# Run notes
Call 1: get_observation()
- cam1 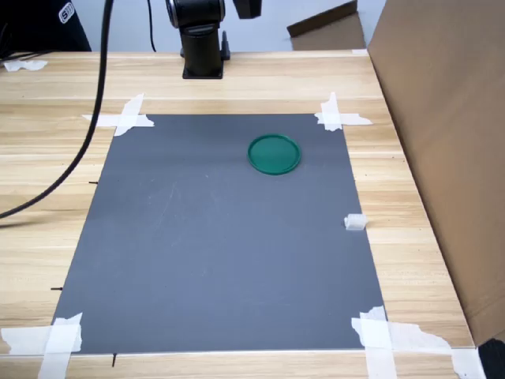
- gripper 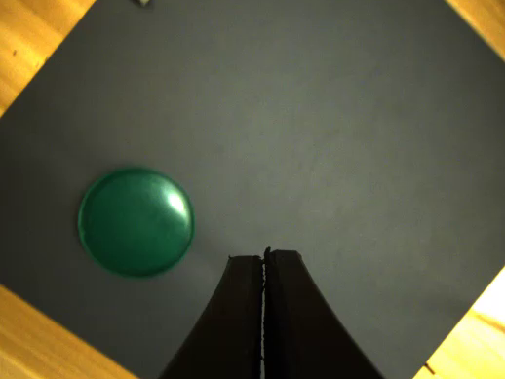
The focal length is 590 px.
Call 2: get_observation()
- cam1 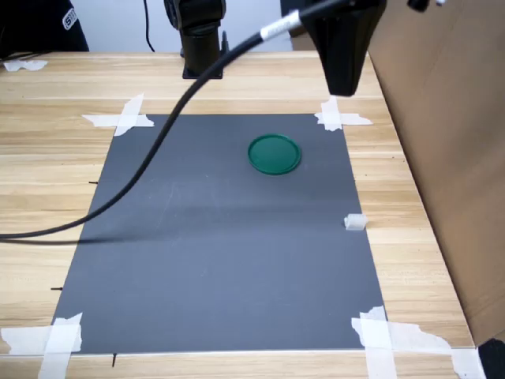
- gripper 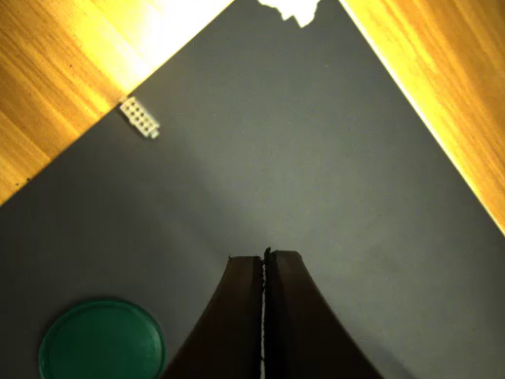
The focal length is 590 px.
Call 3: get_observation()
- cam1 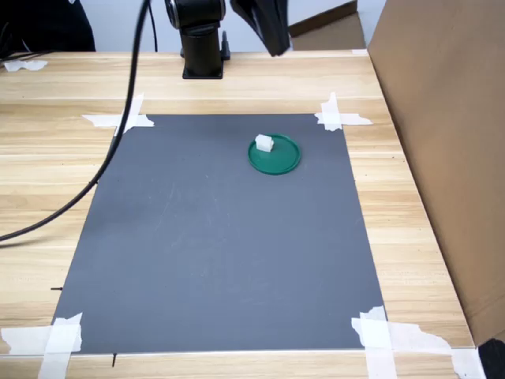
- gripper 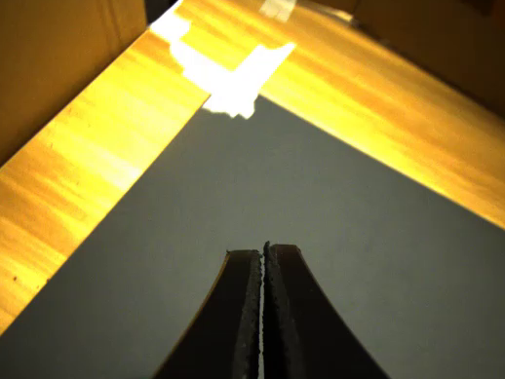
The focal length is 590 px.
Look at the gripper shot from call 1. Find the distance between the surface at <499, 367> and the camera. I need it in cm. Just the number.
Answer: 43.9
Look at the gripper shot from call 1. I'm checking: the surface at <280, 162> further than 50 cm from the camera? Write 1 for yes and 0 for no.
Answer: 0
